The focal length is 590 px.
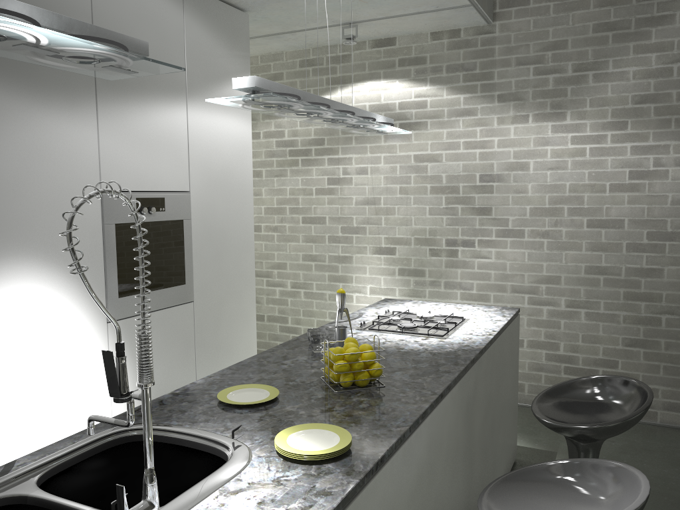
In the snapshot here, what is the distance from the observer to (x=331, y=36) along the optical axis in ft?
16.1

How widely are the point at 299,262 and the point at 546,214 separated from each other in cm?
223

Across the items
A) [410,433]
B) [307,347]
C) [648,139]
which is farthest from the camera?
[648,139]

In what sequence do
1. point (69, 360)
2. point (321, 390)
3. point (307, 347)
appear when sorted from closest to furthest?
point (321, 390)
point (307, 347)
point (69, 360)

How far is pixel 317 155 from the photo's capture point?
5307mm

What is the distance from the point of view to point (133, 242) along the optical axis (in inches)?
129

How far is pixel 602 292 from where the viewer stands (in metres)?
4.38

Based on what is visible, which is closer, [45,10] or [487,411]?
[45,10]

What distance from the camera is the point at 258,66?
549 centimetres

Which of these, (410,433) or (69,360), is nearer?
(410,433)

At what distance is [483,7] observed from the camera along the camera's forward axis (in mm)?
4230

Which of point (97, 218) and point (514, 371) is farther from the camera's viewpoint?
point (514, 371)

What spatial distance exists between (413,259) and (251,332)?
1.52 meters

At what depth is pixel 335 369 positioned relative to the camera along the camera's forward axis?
213cm

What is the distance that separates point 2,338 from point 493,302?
136 inches

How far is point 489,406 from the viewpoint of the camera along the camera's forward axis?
2.92m

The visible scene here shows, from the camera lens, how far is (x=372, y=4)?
4.08 meters

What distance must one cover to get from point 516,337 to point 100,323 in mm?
2386

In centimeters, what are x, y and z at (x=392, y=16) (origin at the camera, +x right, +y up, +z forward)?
(39, 176, 435)

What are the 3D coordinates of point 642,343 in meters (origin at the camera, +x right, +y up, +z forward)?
(2.20, -0.65, 4.29)

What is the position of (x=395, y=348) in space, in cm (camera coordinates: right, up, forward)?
(26, -43, 273)

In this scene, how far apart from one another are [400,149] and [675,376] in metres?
2.70

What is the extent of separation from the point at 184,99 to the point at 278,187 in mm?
1946
